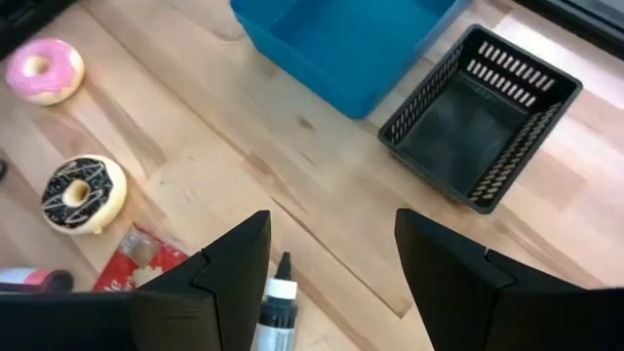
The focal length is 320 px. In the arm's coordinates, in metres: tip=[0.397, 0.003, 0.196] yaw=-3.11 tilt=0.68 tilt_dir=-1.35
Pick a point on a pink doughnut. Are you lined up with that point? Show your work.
Pink doughnut: at (44, 71)
Going straight down, the gripper lands at: (355, 257)
Gap right in the image ≈ -0.356 m
Gap up in the image ≈ 0.213 m
Image right, in the arm's axes = (cos(yaw), sin(yaw)) = (cos(-3.11), sin(-3.11)) = (-1.000, -0.032)
Image up, in the arm's axes = (-sin(yaw), cos(yaw)) = (0.032, -1.000)
Move = gap right * image right + gap up * image up = -0.356 * (-1.000, -0.032) + 0.213 * (0.032, -1.000) = (0.363, -0.202) m
Goal = tip + move = (0.397, 0.003) + (0.363, -0.202) = (0.760, -0.199) m
Length of the move = sqrt(0.363^2 + (-0.202)^2) = 0.415 m
Lined up (within 0.02 m)? 0.415 >= 0.02, so no
